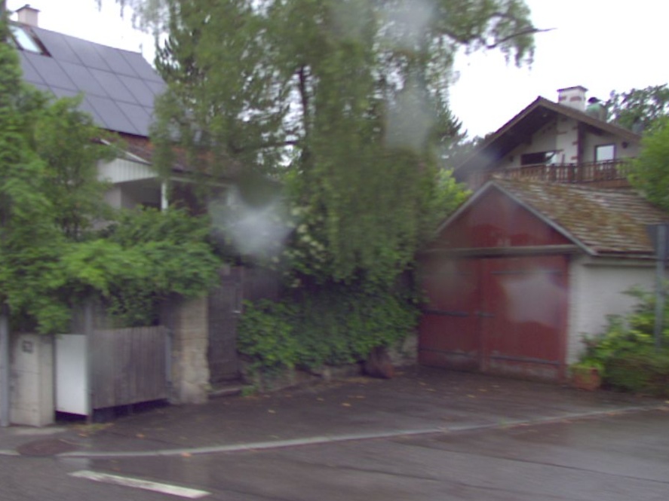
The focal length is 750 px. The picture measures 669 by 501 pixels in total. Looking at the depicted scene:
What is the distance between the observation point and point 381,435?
895 cm

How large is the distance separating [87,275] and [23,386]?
203 cm

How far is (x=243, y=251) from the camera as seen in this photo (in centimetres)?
1195

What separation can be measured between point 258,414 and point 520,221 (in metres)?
7.42

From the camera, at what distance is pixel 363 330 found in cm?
1405

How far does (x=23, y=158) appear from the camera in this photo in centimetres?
894

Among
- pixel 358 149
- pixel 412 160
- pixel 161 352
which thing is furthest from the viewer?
pixel 412 160

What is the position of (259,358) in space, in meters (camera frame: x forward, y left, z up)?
(11.49, 1.15, -1.61)

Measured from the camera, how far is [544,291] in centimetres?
1459

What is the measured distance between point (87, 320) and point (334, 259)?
495 centimetres

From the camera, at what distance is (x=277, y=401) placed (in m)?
11.0

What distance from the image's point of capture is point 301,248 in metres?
12.8

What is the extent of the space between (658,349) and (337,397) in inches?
230

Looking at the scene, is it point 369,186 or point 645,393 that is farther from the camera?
point 645,393

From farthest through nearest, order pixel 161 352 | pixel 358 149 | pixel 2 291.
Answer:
1. pixel 358 149
2. pixel 161 352
3. pixel 2 291

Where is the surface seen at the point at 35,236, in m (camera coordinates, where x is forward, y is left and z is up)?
(9.12, 3.78, 0.19)

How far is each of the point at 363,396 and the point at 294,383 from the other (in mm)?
1254

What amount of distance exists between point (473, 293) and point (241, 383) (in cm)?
592

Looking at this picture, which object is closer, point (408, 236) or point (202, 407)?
point (202, 407)

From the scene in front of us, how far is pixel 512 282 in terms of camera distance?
49.3 ft

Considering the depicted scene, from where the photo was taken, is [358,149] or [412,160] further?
[412,160]

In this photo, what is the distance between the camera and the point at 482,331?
50.8ft

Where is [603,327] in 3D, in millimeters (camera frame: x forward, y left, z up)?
(14815, -4695, -1383)
